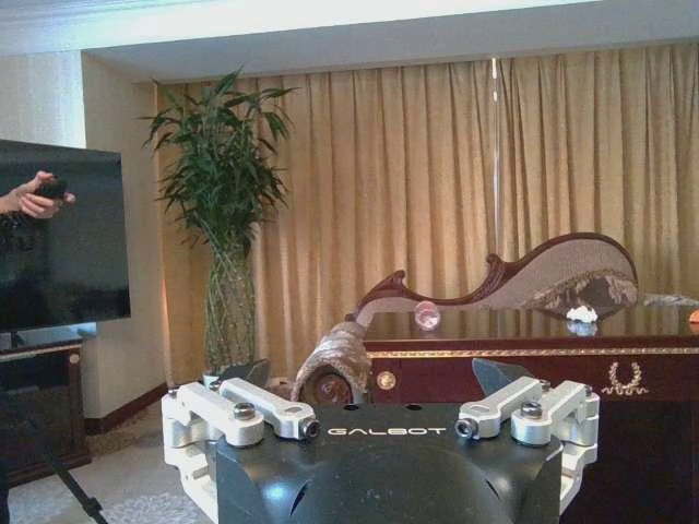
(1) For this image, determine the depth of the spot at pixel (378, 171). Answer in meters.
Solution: I'd say 3.121m.
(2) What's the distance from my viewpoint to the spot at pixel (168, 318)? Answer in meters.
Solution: Around 3.273m.
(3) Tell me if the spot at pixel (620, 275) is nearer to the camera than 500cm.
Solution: yes
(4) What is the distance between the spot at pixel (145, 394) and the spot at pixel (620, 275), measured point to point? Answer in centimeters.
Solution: It comes to 305.7cm.
